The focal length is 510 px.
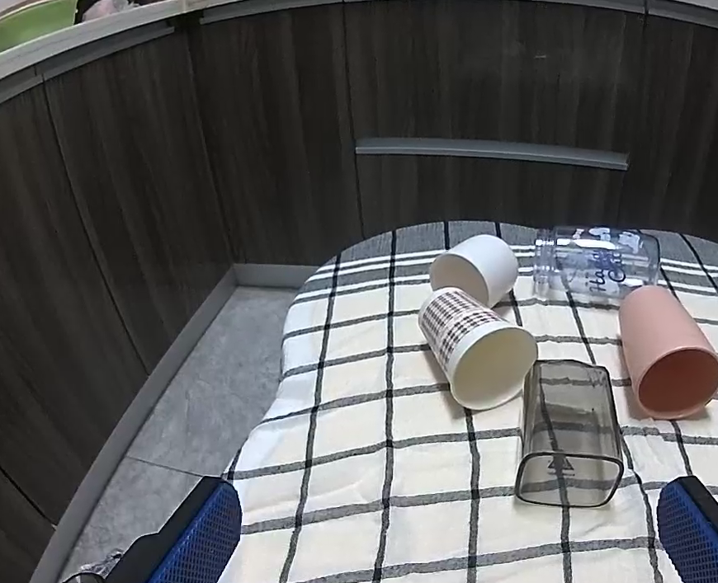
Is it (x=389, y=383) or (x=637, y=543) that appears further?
(x=389, y=383)

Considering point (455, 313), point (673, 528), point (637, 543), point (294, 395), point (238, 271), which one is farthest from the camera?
point (238, 271)

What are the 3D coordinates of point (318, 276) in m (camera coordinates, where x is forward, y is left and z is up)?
(0.567, 0.045, 0.017)

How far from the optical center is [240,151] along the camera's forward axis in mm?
1196

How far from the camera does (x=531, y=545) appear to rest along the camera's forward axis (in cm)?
27.8

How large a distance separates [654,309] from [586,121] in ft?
2.32

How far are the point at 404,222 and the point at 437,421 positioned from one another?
2.800 feet

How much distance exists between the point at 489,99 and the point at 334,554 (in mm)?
921

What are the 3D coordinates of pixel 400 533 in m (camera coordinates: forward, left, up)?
(0.301, -0.023, -0.156)

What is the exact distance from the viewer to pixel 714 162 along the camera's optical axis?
0.87 metres

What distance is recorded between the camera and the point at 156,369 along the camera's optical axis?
1.10 meters

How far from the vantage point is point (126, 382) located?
995 mm

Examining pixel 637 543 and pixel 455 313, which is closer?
pixel 637 543

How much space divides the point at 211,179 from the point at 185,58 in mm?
324

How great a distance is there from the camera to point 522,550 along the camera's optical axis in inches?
10.89

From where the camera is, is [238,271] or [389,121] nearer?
[389,121]

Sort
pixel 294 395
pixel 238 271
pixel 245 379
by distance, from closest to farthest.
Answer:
1. pixel 294 395
2. pixel 245 379
3. pixel 238 271

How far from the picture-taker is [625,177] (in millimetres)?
961

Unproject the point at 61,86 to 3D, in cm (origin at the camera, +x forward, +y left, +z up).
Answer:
(73.4, 53.9, 36.6)

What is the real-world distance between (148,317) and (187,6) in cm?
70.4

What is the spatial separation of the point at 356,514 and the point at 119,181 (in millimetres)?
866

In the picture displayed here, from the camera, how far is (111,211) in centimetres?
91.6

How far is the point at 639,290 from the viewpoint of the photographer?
399mm
